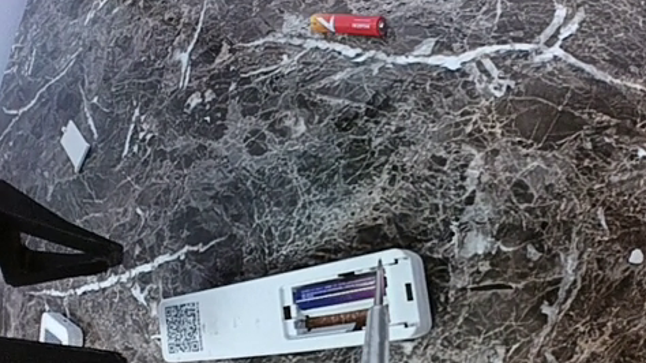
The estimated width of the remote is thirty-five millimetres.
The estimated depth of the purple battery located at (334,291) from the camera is one hundred ninety-one millimetres.
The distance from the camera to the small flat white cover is three hundred forty-eight millimetres.
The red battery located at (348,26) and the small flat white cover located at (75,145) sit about two hundred seventy-nine millimetres from each other.
